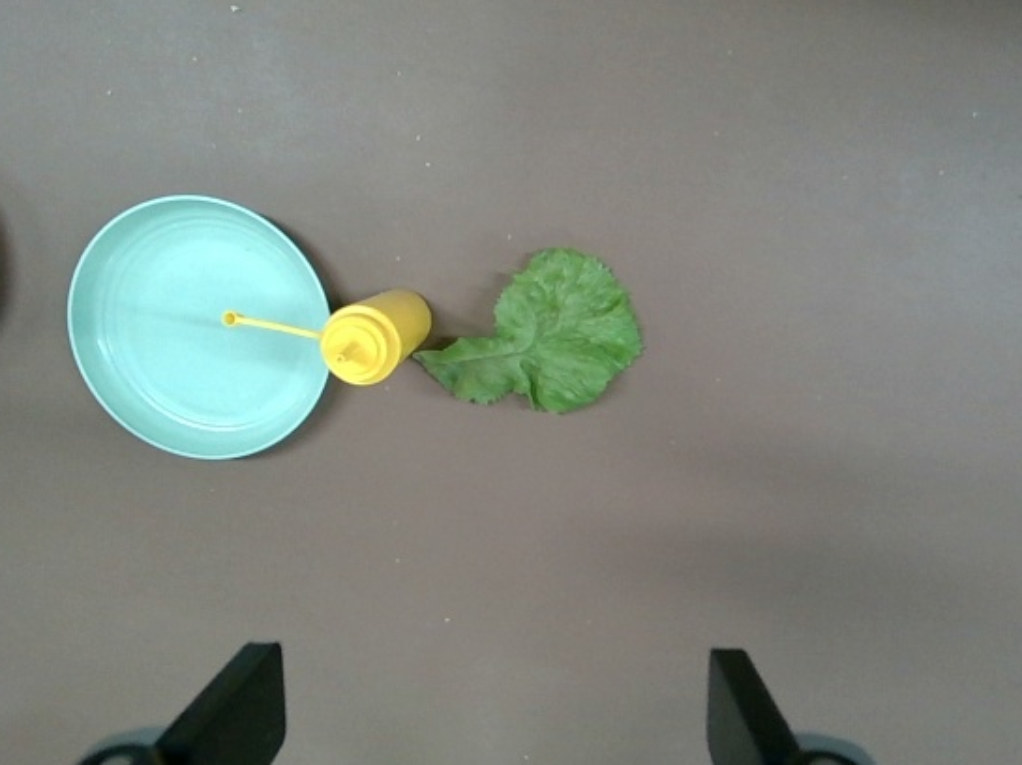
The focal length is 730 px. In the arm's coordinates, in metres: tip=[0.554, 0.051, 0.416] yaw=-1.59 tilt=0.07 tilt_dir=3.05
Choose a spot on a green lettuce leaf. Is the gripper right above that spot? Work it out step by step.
Green lettuce leaf: pixel (569, 332)
Spot straight below the gripper: (532, 380)
Error right in the picture: about 0.027 m
Error up in the picture: about 0.037 m
Picture right, in the arm's axes = (cos(yaw), sin(yaw)) = (cos(-1.59), sin(-1.59)) = (-0.019, -1.000)
Picture up, in the arm's axes = (-sin(yaw), cos(yaw)) = (1.000, -0.019)
Move = error right * picture right + error up * picture up = 0.027 * (-0.019, -1.000) + 0.037 * (1.000, -0.019) = (0.036, -0.028) m
Goal = tip + move = (0.554, 0.051) + (0.036, -0.028) = (0.590, 0.023) m
Distance to move = sqrt(0.036^2 + (-0.028)^2) = 0.046 m
Lined up (within 0.02 m)? 0.046 >= 0.02, so no
